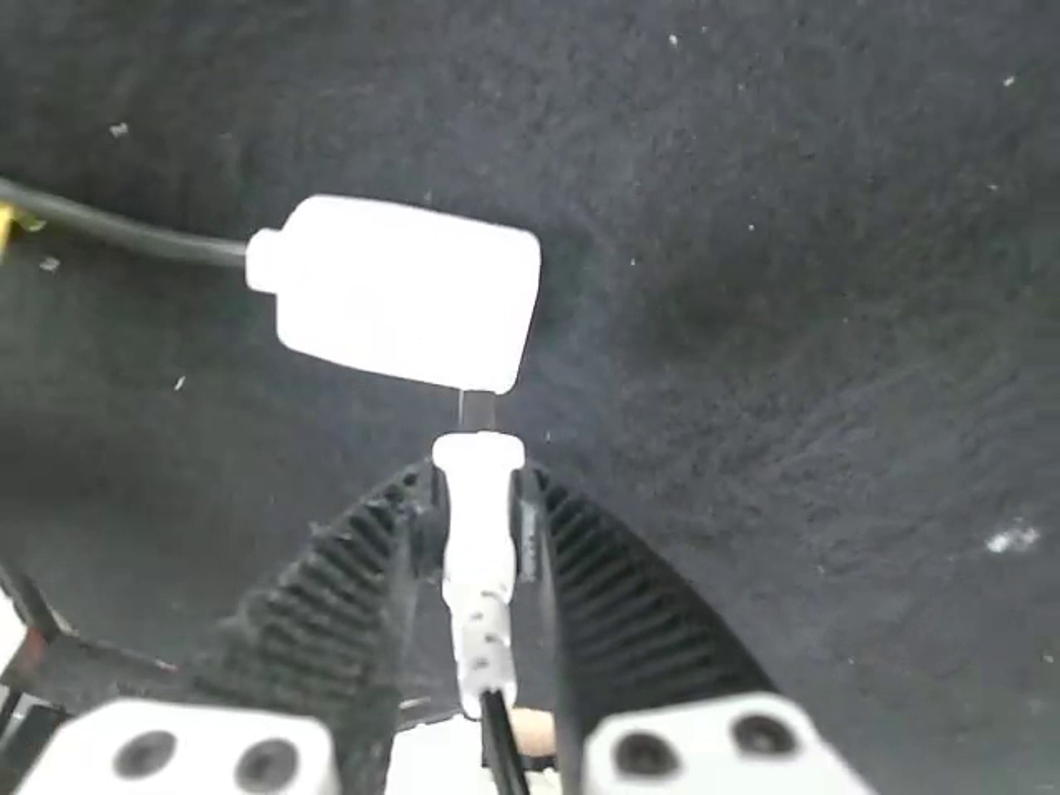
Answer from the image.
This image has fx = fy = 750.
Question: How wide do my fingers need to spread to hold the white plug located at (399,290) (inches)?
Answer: Approximately 1.3 in.

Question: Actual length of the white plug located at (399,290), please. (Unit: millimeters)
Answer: About 57 mm.

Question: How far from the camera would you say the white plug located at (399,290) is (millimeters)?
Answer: 144 mm from the camera.

